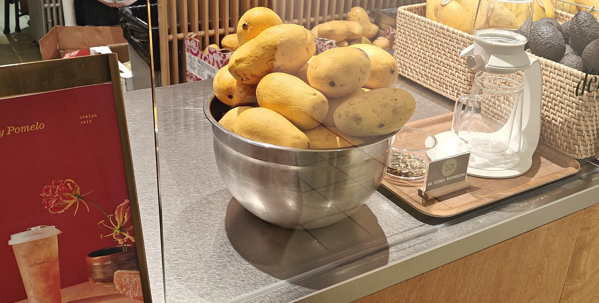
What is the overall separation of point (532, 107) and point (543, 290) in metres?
0.32

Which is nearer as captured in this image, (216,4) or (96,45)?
(216,4)

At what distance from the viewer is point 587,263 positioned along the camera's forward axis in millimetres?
1083

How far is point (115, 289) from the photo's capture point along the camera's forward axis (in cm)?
61

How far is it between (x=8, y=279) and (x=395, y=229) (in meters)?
0.50

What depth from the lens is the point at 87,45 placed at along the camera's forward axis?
129 inches

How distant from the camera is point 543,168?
1.01 m

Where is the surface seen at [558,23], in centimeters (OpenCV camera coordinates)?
(47, -23, 108)

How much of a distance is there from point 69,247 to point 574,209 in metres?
0.78

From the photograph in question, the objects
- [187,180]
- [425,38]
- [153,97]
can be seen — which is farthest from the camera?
[425,38]

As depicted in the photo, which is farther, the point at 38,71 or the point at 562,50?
the point at 562,50

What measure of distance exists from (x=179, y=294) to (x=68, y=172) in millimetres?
207

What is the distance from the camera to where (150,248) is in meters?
0.75

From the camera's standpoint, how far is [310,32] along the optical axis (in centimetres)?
73

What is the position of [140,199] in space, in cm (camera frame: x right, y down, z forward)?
(-23, 7, 86)

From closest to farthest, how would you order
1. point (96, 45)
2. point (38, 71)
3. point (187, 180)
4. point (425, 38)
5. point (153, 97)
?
point (38, 71) → point (153, 97) → point (187, 180) → point (425, 38) → point (96, 45)

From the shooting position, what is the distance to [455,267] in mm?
847

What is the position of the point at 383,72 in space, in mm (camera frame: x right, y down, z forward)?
(107, -100, 749)

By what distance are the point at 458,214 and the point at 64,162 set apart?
56cm

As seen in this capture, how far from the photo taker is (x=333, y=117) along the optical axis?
0.70 m

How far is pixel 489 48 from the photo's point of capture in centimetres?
96

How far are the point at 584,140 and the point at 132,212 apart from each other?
30.5 inches
